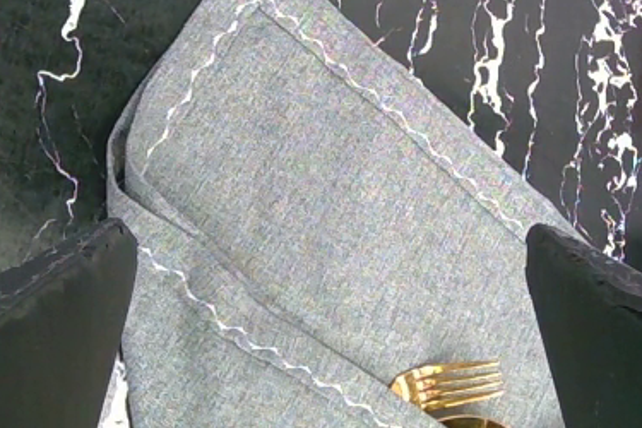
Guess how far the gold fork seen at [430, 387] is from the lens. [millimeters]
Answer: 396 millimeters.
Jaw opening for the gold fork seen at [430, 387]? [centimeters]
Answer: 2.6 centimeters.
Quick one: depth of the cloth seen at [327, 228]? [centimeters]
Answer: 37.5 centimeters.
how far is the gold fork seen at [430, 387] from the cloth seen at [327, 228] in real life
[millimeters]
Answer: 117 millimeters.
